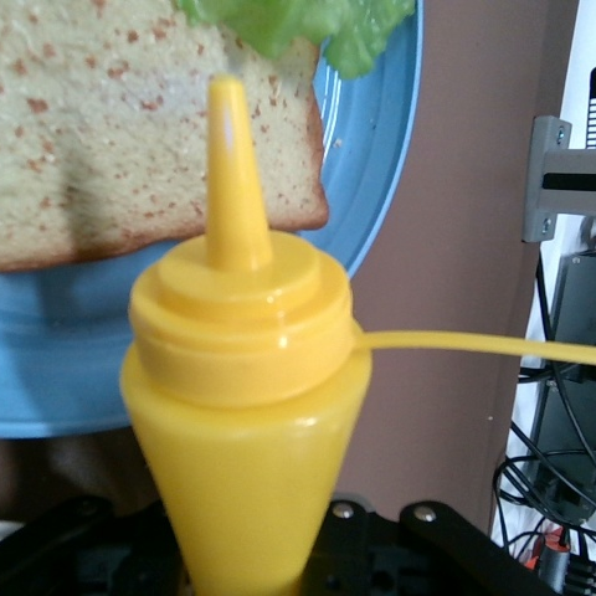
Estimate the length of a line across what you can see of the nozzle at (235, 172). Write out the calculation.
Actual span ≈ 2.8 cm
Endpoints: (229, 74), (241, 270)
Span in pixels = √((241 - 229)² + (270 - 74)²) = 196 px
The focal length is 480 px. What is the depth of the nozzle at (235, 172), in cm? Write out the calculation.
Distance from the camera = focal length · actual span / span in pixels = 480 · 2.8 / 196 = 6.9 cm
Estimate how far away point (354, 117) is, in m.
0.169
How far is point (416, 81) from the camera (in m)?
0.167
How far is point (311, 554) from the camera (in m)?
0.094
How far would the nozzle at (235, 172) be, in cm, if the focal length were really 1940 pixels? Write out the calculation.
Distance from the camera = focal length · actual span / span in pixels = 1940 · 2.8 / 196 = 27.7 cm
